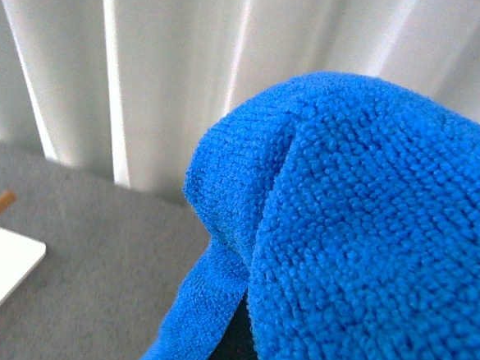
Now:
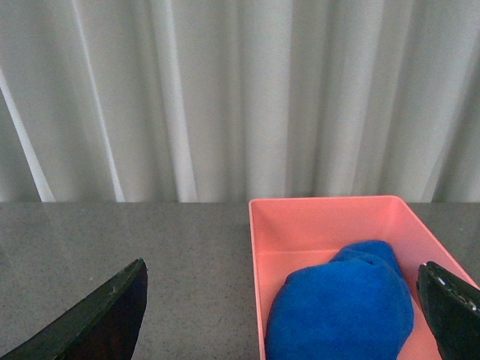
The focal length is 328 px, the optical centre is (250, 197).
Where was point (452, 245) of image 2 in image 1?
out of view
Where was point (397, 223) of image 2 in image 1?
out of view
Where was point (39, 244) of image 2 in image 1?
[108, 260]
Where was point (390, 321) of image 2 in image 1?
out of view
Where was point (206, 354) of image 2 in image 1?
out of view
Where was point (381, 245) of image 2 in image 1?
out of view
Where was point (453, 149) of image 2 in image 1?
out of view
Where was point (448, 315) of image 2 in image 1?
on the gripper
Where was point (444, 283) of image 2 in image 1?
on the gripper
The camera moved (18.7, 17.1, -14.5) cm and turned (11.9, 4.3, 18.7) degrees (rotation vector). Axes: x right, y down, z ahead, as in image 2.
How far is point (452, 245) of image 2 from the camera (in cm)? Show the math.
Match in image 1: out of view, so can't triangulate
Depth by eye ~ 56.6 cm
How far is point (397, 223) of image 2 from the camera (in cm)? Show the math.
Match in image 1: out of view, so can't triangulate
Depth by eye ~ 51.1 cm
